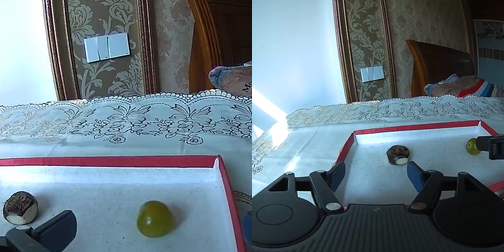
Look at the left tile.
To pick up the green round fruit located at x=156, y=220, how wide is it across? 1.3 inches
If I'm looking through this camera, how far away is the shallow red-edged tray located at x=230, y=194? 8.7 inches
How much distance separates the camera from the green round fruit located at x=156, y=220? 8.3 inches
